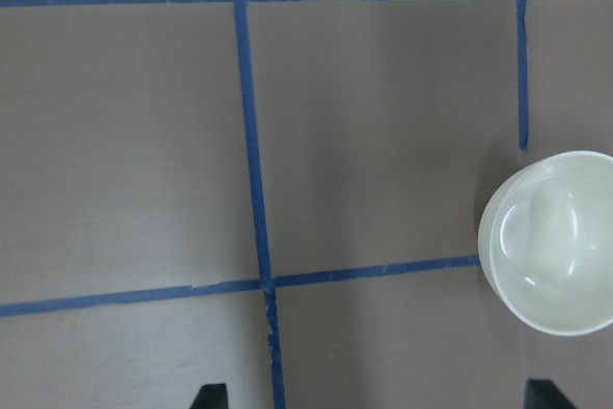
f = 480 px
From the current fingertip position, the bowl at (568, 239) is reached by moving 201 mm to the right, 5 mm up and 294 mm forward.
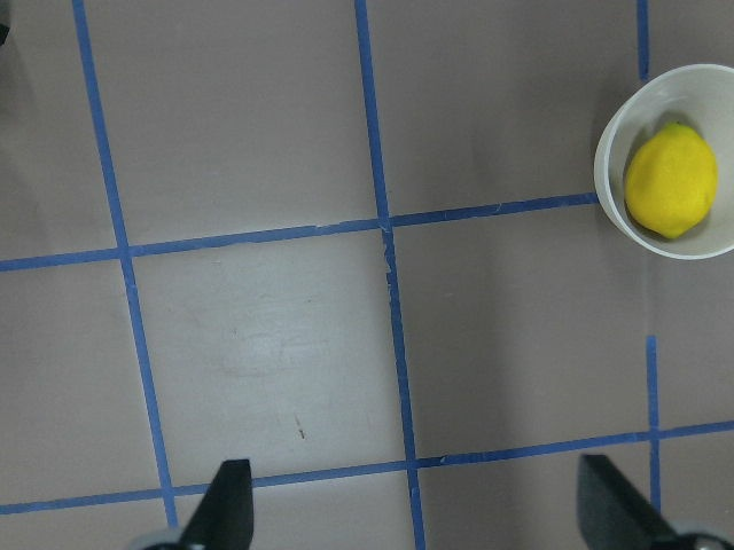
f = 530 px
From the current fingertip position, the lemon is reached by moving 228 mm to the right, 111 mm up and 283 mm forward.
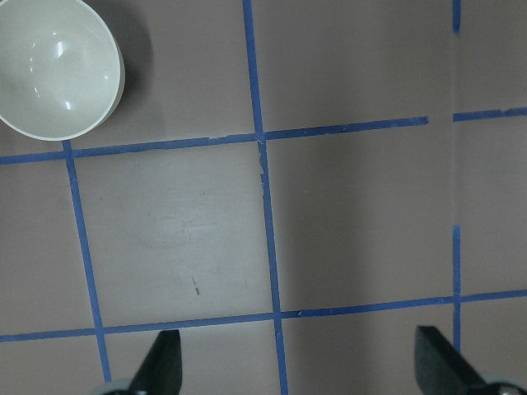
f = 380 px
From the current fingertip position, the bowl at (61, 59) is reached by moving 256 mm to the left, 188 mm up and 310 mm forward.
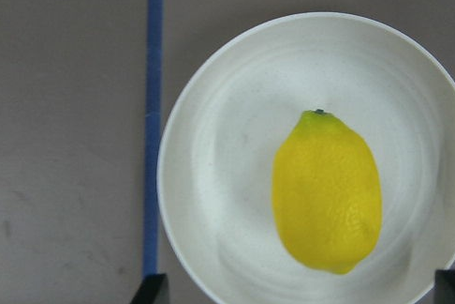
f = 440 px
From the current fingertip position, the lemon is reached by moving 19 mm to the right, 17 mm up and 66 mm forward.
